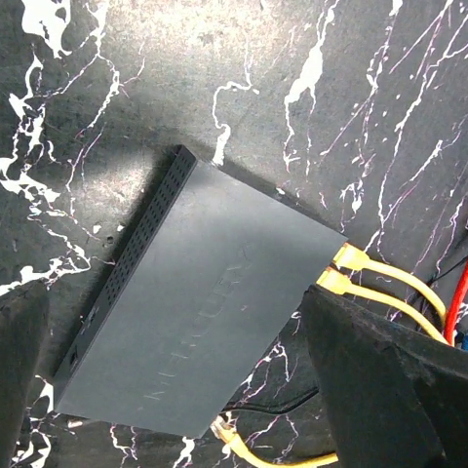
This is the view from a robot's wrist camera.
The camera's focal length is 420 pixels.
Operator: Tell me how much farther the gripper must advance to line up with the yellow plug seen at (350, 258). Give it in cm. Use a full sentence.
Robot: Ignoring sideways offset, the yellow plug seen at (350, 258) is ahead of the fingertips along the tool axis by 6.5cm.
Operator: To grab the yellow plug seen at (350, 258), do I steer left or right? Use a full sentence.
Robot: To bring the tool in line with the yellow plug seen at (350, 258), nudge it right.
